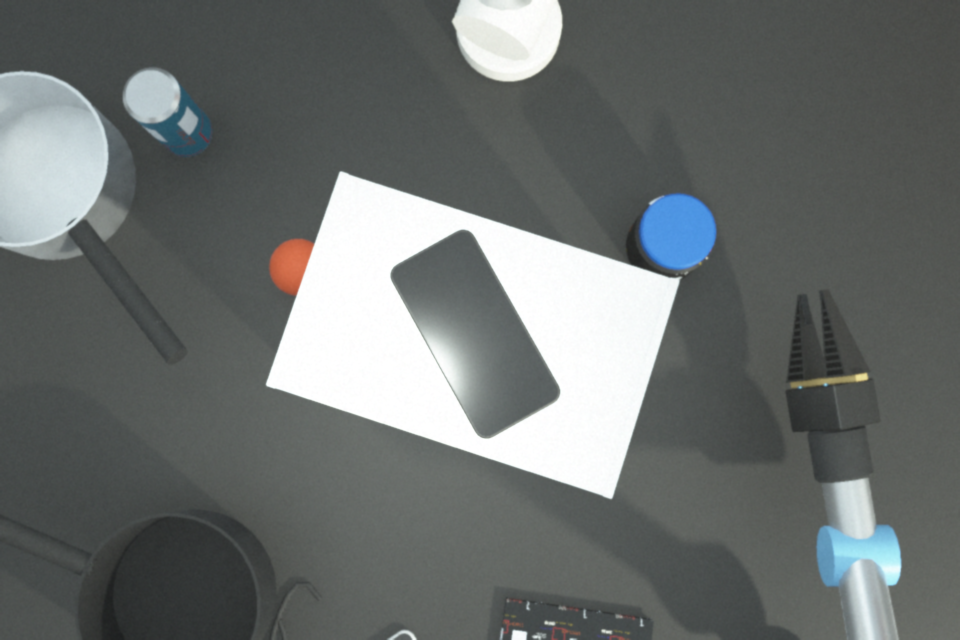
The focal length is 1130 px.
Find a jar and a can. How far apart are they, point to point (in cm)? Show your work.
Jar: pixel (671, 236), depth ≈ 106.2 cm
Can: pixel (167, 112), depth ≈ 103.9 cm
Offset across the image ≈ 48.1 cm
Depth offset = 106.2 - 103.9 = 2.3 cm
Distance = √(offset across the image² + depth offset²) = √(48.1² + 2.3²) = 48.2 cm
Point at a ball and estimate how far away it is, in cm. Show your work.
Location: (290, 264)
Opposite edges: (280, 288), (297, 239)
Apparent size = √((297 - 280)² + (288 - 239)²) = 52 px
Physical size ≈ 5.1 cm
Distance = focal length · physical size / apparent size = 1130 · 5.1 / 52 = 110.8 cm
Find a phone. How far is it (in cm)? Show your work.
Location: (475, 334)
Opposite edges: (427, 247), (523, 420)
Apparent size = √((523 - 427)² + (420 - 247)²) = 198 px
Physical size ≈ 14.7 cm
Distance = focal length · physical size / apparent size = 1130 · 14.7 / 198 = 83.9 cm
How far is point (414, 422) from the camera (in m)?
0.837
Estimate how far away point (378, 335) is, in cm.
84.4
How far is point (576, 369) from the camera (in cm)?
84.1
